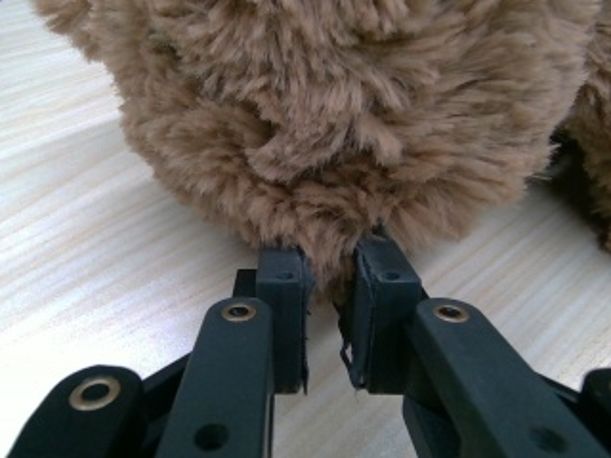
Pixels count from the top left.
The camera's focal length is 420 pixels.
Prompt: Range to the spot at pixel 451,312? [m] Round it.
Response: 0.07

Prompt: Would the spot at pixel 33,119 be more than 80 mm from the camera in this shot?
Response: Yes.

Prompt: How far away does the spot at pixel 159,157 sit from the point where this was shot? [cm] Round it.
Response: 10

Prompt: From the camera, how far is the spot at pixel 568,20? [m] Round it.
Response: 0.09

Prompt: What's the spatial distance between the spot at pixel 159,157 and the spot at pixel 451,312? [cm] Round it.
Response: 8

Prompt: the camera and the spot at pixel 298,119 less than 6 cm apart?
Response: No.

